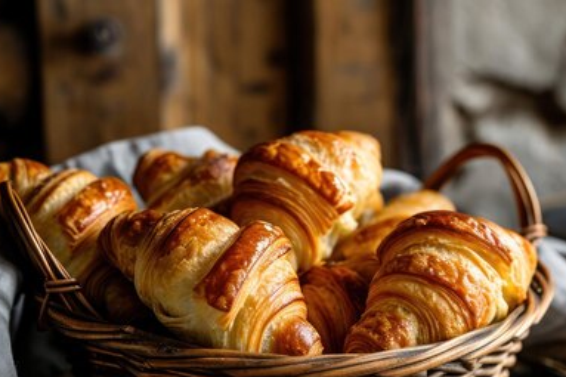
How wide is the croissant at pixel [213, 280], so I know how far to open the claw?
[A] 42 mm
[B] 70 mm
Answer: B
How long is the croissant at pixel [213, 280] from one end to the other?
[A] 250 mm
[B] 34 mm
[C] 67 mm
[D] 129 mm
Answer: D
